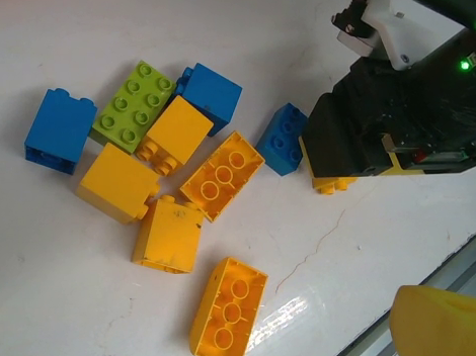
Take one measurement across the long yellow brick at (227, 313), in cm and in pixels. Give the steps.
Physical size: about 3.6 cm
Opposite edges: (200, 305), (254, 322)
Apparent size = sqrt((254 - 200)^2 + (322 - 305)^2) = 57 px
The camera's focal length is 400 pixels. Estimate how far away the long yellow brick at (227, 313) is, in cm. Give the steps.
Distance from the camera = focal length * physical size / apparent size = 400 * 3.6 / 57 = 25.3 cm
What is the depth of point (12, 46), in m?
0.271
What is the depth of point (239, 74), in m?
0.331
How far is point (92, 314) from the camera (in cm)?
24.1
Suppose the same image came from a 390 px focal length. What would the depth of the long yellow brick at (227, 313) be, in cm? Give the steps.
Distance from the camera = focal length * physical size / apparent size = 390 * 3.6 / 57 = 24.6 cm
